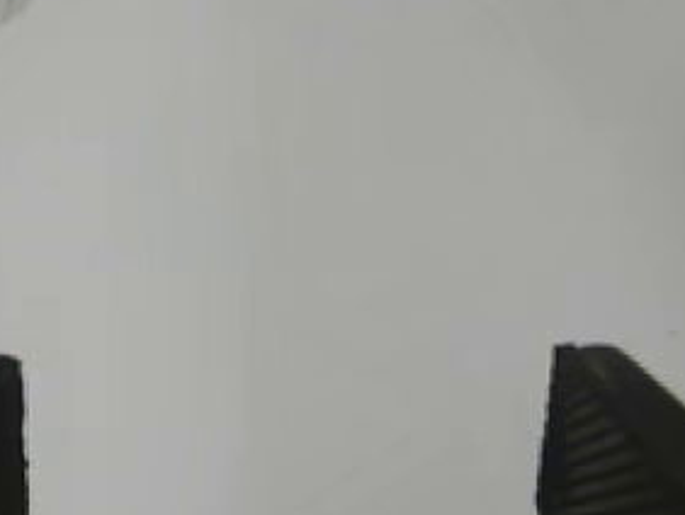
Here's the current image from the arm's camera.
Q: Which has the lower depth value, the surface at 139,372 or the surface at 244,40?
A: the surface at 139,372
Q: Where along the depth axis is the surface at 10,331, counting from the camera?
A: approx. 376 mm
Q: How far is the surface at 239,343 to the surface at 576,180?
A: approx. 136 mm
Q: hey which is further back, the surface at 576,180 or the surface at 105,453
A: the surface at 576,180
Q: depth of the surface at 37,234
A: approx. 398 mm
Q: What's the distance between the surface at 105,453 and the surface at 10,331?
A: approx. 54 mm
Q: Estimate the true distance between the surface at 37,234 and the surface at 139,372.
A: approx. 65 mm
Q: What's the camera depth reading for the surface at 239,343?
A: approx. 378 mm
